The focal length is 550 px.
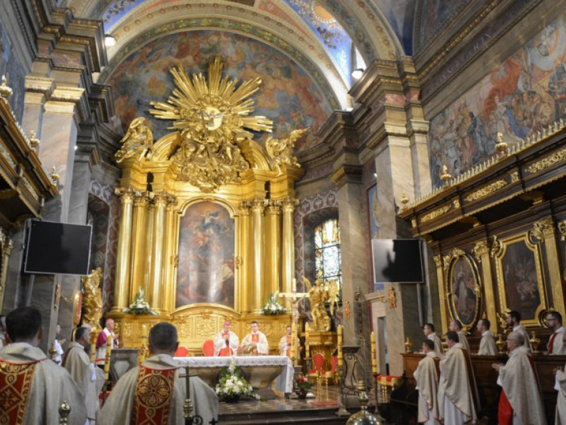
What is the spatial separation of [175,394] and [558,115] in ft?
22.9

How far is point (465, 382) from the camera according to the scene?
23.3 feet

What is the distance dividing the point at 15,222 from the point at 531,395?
741 centimetres

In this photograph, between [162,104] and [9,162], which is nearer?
[9,162]

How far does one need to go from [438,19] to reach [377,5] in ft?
5.36

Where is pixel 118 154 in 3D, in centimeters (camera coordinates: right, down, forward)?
(-452, -160, 1502)

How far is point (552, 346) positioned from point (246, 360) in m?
5.25

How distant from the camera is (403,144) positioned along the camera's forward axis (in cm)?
1168

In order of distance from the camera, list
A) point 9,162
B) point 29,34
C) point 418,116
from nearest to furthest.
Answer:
point 9,162 < point 29,34 < point 418,116

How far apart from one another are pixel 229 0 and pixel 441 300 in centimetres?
1038

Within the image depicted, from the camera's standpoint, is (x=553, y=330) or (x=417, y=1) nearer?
(x=553, y=330)

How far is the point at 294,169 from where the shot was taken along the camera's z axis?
1707 centimetres

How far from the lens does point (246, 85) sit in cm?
1709

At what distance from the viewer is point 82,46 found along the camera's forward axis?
10.5 m

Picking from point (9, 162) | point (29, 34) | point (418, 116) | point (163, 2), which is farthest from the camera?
point (163, 2)

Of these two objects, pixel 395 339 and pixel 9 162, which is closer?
pixel 9 162

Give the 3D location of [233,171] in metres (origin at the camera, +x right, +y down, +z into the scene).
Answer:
(-1.48, -1.21, 16.38)

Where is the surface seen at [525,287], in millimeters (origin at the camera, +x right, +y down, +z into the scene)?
(3582, 1099, 8136)

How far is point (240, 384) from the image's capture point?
9518 mm

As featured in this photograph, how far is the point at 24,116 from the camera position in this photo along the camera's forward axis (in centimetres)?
954

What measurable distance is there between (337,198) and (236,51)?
18.4 ft

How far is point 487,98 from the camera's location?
9777 millimetres

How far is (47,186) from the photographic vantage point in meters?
8.66
